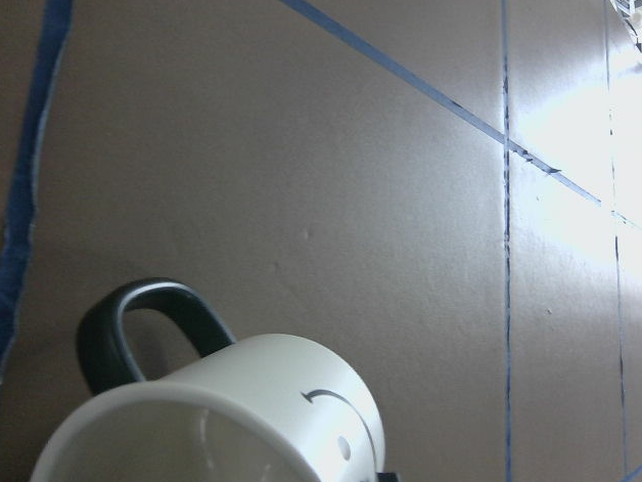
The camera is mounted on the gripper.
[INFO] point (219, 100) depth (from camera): 0.23 m.
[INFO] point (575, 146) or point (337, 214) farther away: Point (575, 146).
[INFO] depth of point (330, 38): 0.30 m.
